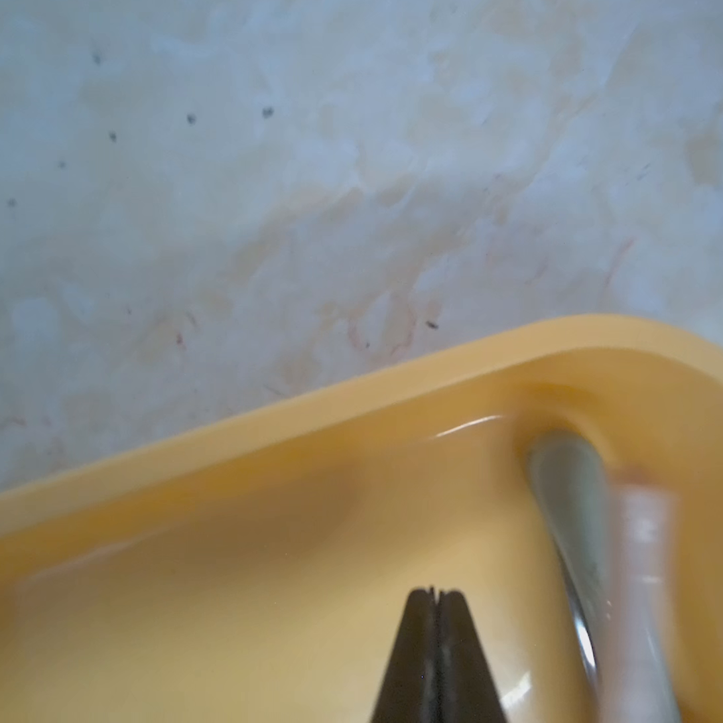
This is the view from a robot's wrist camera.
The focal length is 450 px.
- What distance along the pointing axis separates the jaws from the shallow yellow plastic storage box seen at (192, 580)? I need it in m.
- 0.007m
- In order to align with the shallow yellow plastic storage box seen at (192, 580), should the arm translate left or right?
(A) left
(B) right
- A
